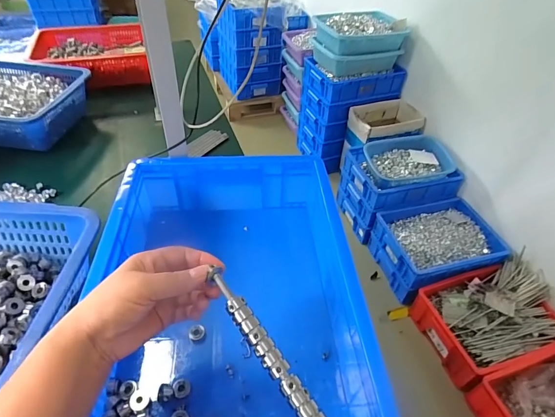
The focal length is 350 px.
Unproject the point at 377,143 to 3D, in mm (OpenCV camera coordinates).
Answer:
(455, -296, 1607)

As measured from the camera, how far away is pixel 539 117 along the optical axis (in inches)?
47.76

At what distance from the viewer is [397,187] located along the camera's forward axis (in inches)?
57.78

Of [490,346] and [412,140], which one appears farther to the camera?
[412,140]

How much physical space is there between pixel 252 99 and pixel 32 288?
6.718 ft

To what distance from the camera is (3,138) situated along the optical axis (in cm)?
68.6

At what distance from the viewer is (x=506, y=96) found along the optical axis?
132.7cm

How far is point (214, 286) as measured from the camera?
0.334 meters

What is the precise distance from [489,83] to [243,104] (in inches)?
56.54

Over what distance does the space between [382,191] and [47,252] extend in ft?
4.036

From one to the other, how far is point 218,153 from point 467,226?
1.206 meters

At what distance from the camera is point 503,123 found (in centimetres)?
136.7

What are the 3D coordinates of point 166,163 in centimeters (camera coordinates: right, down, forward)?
(-17.6, -7.1, 55.4)

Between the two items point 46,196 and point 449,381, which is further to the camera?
point 449,381

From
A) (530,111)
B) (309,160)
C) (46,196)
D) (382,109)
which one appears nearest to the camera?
(309,160)

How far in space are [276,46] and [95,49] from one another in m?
1.335

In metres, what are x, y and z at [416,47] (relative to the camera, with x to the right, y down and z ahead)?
(0.666, -0.772, 1.692)

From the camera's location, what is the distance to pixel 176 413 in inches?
15.06

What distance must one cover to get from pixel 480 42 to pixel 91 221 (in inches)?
60.68

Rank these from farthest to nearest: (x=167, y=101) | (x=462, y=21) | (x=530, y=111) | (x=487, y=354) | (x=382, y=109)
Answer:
(x=382, y=109), (x=462, y=21), (x=530, y=111), (x=487, y=354), (x=167, y=101)

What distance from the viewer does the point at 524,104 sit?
1244 millimetres

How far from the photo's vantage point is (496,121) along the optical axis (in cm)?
140.4

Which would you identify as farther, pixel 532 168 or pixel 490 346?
pixel 532 168
